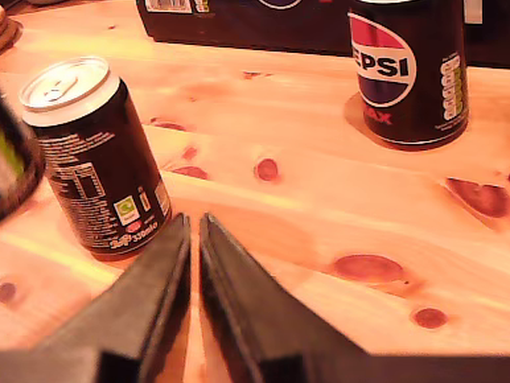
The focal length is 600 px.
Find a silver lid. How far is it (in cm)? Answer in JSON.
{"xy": [72, 79], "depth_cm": 34.5}
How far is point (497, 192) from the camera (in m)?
0.34
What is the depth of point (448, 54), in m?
0.35
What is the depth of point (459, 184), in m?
0.35
